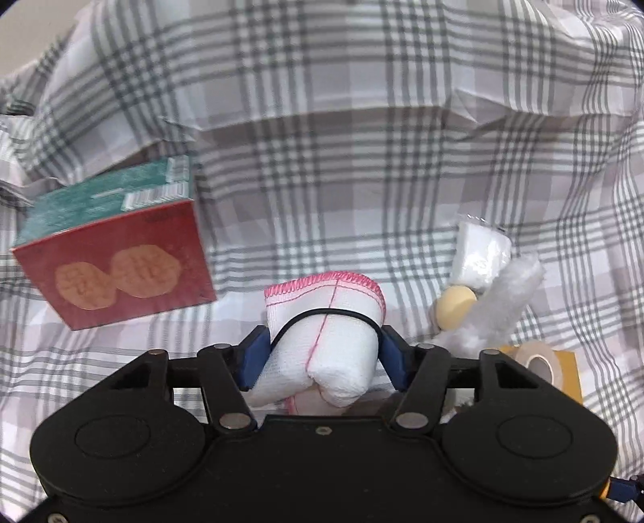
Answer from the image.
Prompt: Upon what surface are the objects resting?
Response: The objects are resting on a wrinkled fabric with a grey and white plaid pattern.

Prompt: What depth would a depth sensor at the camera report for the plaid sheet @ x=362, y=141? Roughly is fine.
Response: 20 centimetres

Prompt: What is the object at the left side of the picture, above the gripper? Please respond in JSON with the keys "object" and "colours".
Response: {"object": "box", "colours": ["red", "green"]}

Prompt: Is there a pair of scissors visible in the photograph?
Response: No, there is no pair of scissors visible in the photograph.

